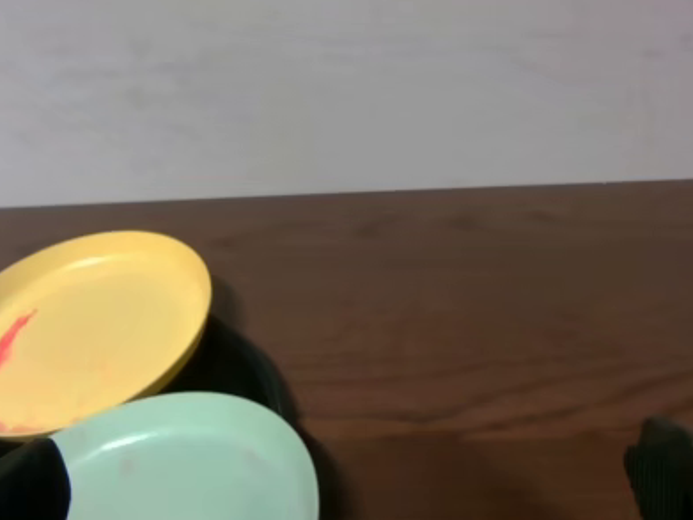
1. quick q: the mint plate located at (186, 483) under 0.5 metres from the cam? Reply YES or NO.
YES.
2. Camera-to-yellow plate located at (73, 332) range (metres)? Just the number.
0.394
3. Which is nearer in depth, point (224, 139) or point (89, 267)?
point (89, 267)
